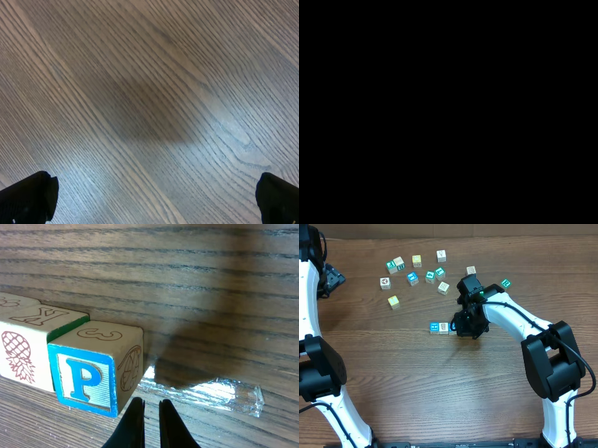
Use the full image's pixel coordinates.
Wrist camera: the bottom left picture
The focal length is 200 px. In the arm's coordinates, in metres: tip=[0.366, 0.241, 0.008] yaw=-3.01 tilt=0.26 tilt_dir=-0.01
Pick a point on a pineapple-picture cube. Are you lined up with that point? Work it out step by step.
Pineapple-picture cube: at (20, 351)
Spot straight below the gripper: (165, 389)
Offset right in the picture ≈ -0.057 m
Offset up in the picture ≈ 0.030 m
Picture right, in the arm's axes = (cos(yaw), sin(yaw)) = (cos(-3.01), sin(-3.01)) = (-0.991, -0.131)
Picture up, in the arm's axes = (-sin(yaw), cos(yaw)) = (0.131, -0.991)
Move = offset right × picture right + offset up × picture up = -0.057 × (-0.991, -0.131) + 0.030 × (0.131, -0.991) = (0.060, -0.022) m
Goal = tip + move = (0.366, 0.241) + (0.060, -0.022) = (0.426, 0.219) m
Distance to move = √(0.060² + (-0.022)²) = 0.064 m
Lined up (within 0.02 m)? 0.064 ≥ 0.02, so no
